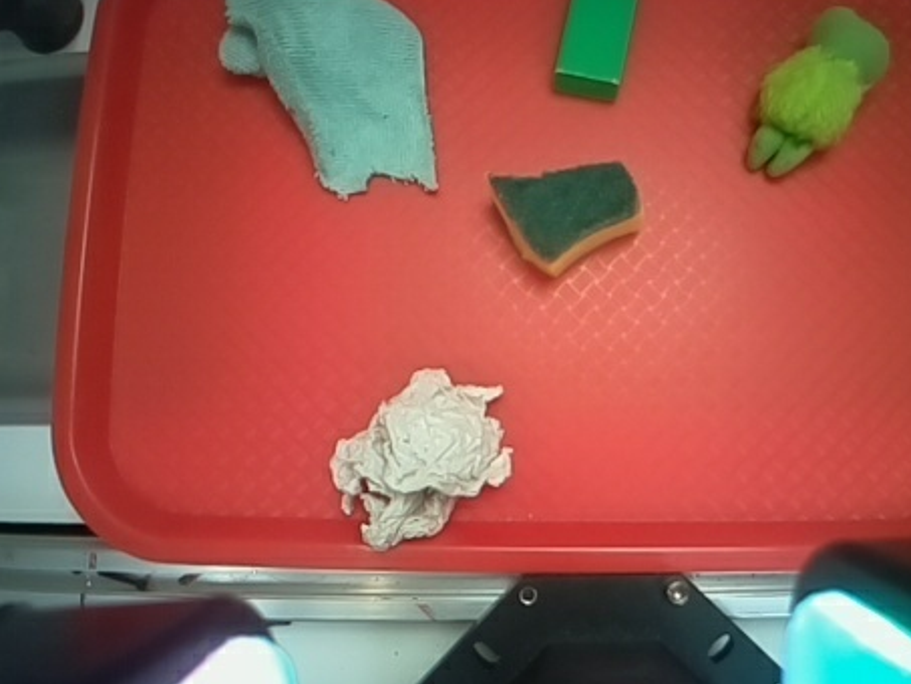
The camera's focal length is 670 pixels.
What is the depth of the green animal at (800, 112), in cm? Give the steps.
True span: about 7.6 cm
Opposite edges: (763, 168), (862, 19)
Span in the image = sqrt((862 - 763)^2 + (168 - 19)^2) = 179 px
Distance = focal length * true span / span in the image = 670 * 7.6 / 179 = 28.4 cm
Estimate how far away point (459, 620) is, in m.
0.268
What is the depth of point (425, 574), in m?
0.268
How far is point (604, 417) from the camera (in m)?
0.272
